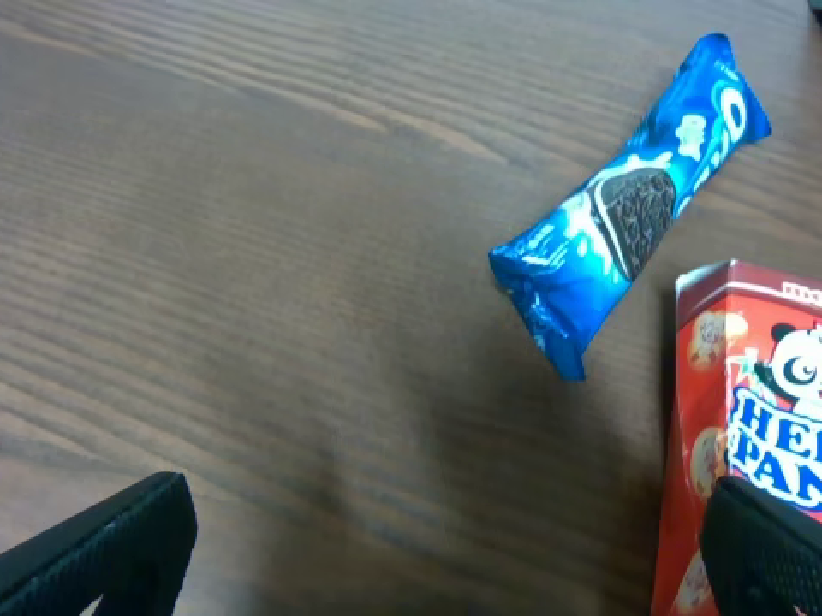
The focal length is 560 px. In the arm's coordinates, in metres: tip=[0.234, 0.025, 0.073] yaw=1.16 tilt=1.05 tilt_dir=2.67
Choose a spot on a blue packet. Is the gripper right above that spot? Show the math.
Blue packet: pixel (567, 267)
Where the gripper would land: (410, 579)
Error right in the image ≈ 0.046 m
Error up in the image ≈ 0.089 m
Image right, in the arm's axes = (cos(yaw), sin(yaw)) = (cos(1.16), sin(1.16)) = (0.399, 0.917)
Image up, in the arm's axes = (-sin(yaw), cos(yaw)) = (-0.917, 0.399)
Move = error right × image right + error up × image up = 0.046 × (0.399, 0.917) + 0.089 × (-0.917, 0.399) = (-0.063, 0.078) m
New position = tip + move = (0.234, 0.025) + (-0.063, 0.078) = (0.171, 0.103) m
Length of the move = √((-0.063)² + 0.078²) = 0.100 m
Lined up (within 0.02 m)? 0.100 ≥ 0.02, so no
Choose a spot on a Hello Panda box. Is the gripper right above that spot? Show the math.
Hello Panda box: pixel (800, 416)
Where the gripper would land: (410, 579)
Error right in the image ≈ 0.107 m
Error up in the image ≈ 0.037 m
Image right, in the arm's axes = (cos(yaw), sin(yaw)) = (cos(1.16), sin(1.16)) = (0.399, 0.917)
Image up, in the arm's axes = (-sin(yaw), cos(yaw)) = (-0.917, 0.399)
Move = error right × image right + error up × image up = 0.107 × (0.399, 0.917) + 0.037 × (-0.917, 0.399) = (0.009, 0.113) m
New position = tip + move = (0.234, 0.025) + (0.009, 0.113) = (0.243, 0.138) m
Length of the move = √(0.009² + 0.113²) = 0.113 m
Lined up (within 0.02 m)? 0.113 ≥ 0.02, so no
